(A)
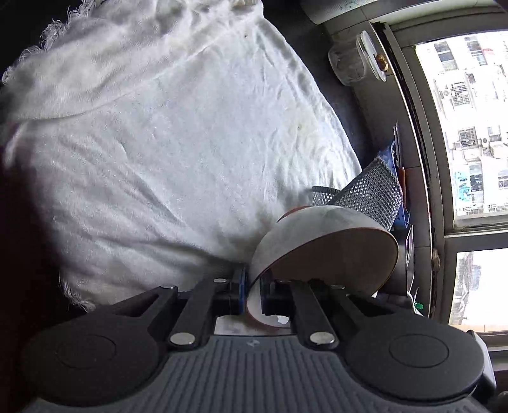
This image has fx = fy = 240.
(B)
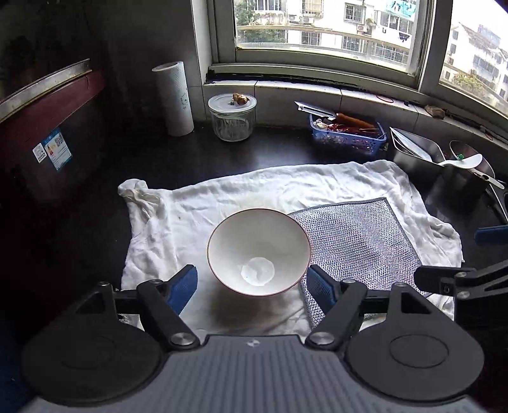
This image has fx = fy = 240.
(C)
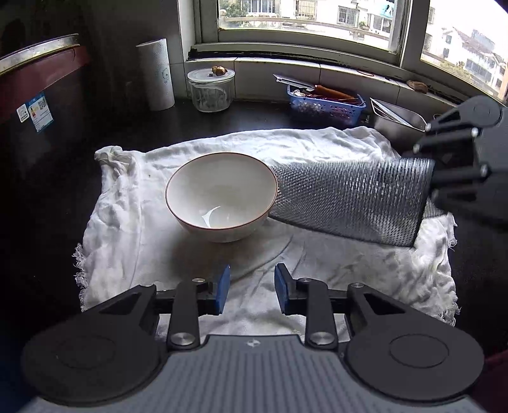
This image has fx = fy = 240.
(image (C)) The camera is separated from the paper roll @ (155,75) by 449 mm.
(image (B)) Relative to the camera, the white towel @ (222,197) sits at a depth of 396 mm.
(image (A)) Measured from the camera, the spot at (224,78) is 177 mm away.
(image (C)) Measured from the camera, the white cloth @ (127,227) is 268 mm away.
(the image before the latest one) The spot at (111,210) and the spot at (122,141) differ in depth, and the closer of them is the spot at (111,210).
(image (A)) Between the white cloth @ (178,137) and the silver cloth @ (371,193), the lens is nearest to the white cloth.
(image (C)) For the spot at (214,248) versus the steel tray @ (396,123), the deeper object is the steel tray @ (396,123).
